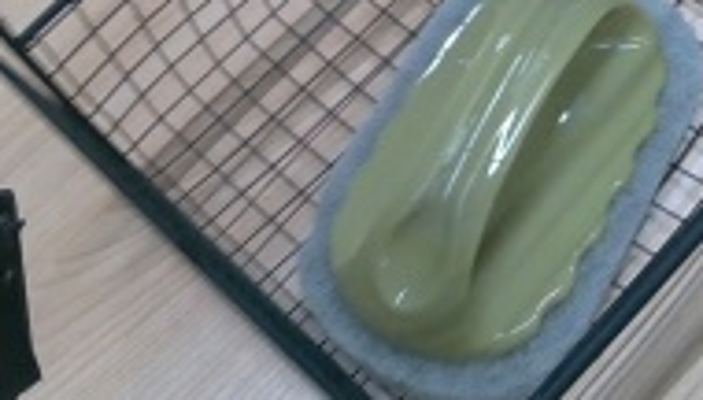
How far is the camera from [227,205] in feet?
0.82

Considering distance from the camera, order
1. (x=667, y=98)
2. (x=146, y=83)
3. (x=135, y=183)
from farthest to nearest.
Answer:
(x=146, y=83), (x=135, y=183), (x=667, y=98)

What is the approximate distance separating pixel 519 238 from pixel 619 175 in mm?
34

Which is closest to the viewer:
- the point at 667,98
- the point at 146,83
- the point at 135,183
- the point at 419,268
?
the point at 419,268

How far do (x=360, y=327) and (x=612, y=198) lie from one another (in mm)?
74

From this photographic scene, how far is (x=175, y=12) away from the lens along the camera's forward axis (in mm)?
283

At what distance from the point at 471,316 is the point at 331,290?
0.117ft

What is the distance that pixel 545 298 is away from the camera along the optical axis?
205 millimetres

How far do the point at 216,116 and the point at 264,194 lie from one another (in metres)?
0.03

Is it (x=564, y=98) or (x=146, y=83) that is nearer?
(x=564, y=98)

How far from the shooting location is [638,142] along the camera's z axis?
219 mm

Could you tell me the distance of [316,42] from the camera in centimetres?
27.1

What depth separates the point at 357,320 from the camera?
20.3 centimetres

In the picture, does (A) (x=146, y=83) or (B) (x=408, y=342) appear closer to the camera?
(B) (x=408, y=342)

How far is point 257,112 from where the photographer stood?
26.3 cm

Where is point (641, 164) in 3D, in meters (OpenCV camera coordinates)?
(0.078, -0.010, 0.222)

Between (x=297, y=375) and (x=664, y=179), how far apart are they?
0.12 m

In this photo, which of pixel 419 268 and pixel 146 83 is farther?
pixel 146 83

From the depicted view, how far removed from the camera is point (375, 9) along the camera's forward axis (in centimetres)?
27.5

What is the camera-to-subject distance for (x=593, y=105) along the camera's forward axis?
0.22 meters

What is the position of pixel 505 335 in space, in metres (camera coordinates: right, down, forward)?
(0.037, 0.033, 0.202)

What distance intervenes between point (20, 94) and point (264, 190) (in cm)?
10.2

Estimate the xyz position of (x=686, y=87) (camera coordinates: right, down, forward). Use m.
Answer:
(0.093, -0.032, 0.230)
